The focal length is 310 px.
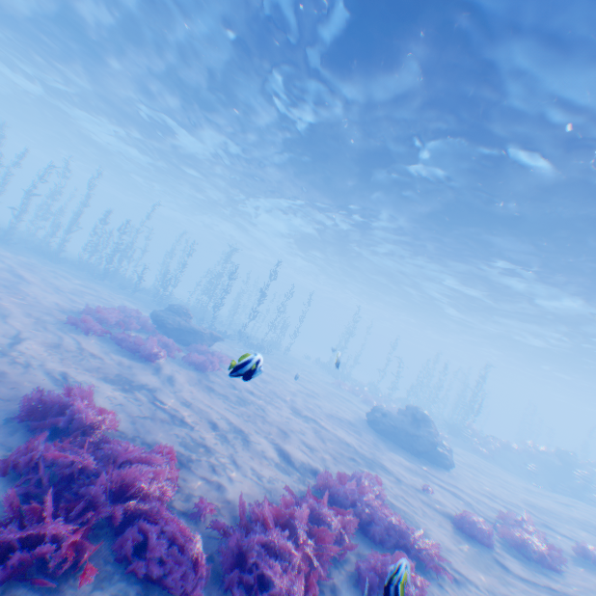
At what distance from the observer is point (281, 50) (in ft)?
38.4

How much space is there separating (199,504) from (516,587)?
787 cm

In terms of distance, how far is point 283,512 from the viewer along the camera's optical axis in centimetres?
538

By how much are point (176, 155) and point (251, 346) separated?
1832 cm

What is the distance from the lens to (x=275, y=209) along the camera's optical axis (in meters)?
29.7

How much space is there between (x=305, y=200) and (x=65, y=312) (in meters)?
17.5

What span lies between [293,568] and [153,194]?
53.7 m

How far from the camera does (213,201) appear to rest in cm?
3669

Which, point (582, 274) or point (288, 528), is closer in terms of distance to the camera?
point (288, 528)

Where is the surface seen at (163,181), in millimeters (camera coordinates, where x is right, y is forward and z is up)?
(-16757, 38525, 14492)

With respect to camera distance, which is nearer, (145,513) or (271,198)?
(145,513)

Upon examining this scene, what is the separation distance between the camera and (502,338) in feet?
124

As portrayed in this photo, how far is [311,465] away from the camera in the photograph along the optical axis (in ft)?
30.0

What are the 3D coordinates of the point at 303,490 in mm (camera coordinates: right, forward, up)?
(131, 7504, -4677)

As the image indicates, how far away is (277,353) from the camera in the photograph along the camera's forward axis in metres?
32.4

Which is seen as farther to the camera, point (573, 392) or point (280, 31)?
point (573, 392)

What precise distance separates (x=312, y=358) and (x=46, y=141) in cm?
5168

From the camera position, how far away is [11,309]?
412 inches

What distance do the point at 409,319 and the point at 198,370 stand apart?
4735 centimetres

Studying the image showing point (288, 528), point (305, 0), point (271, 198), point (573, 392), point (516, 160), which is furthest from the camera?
point (573, 392)

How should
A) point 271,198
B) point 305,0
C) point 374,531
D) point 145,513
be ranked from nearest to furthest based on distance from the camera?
point 145,513, point 374,531, point 305,0, point 271,198

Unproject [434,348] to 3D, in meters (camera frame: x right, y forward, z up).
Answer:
(34.32, 77.45, -12.71)

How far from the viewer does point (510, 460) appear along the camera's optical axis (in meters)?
26.3
